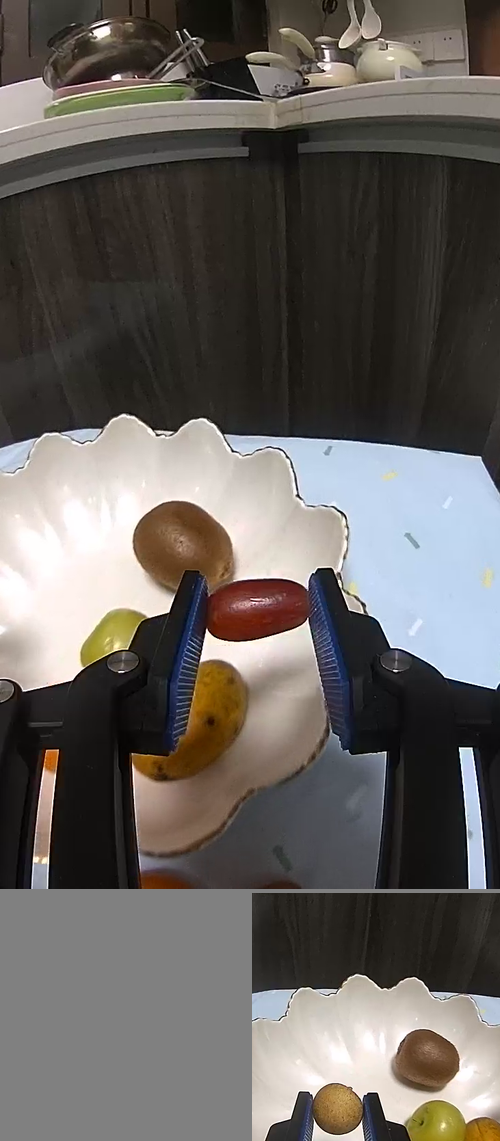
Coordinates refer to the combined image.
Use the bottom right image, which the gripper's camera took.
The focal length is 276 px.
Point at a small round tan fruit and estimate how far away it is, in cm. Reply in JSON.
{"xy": [337, 1108], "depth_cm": 10.6}
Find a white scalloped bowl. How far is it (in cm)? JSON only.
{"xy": [341, 1031], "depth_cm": 28.1}
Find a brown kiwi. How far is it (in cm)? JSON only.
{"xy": [427, 1058], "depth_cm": 23.6}
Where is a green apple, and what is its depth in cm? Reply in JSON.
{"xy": [437, 1127], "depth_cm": 18.6}
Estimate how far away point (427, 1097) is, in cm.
25.7
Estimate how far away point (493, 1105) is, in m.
0.238
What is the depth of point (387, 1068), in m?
0.281
